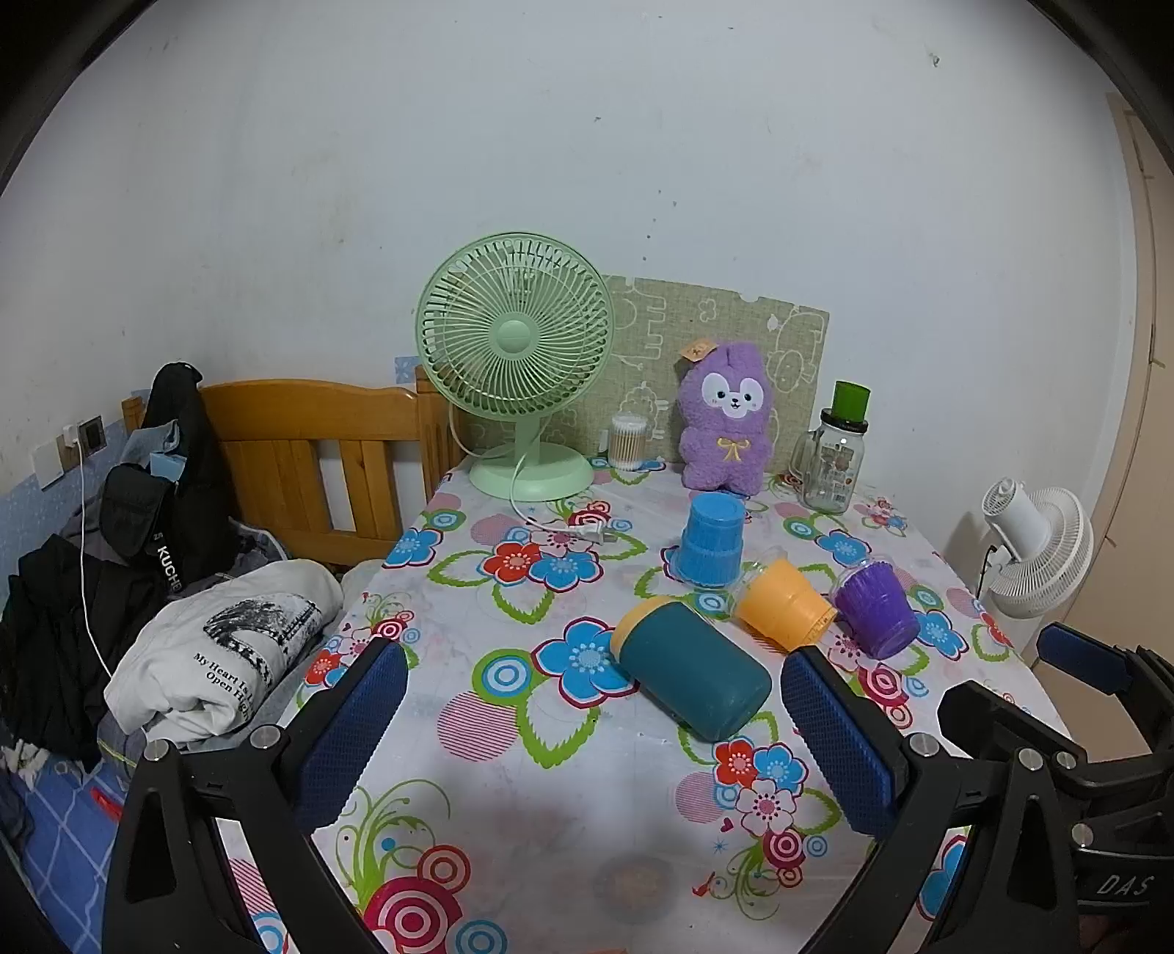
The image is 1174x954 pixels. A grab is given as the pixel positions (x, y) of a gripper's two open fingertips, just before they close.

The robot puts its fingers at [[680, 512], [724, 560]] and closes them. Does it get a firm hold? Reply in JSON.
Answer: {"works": true}

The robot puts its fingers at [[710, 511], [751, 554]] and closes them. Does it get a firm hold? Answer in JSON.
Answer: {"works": true}

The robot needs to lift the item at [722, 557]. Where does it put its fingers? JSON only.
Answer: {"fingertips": [[675, 525], [751, 542]]}

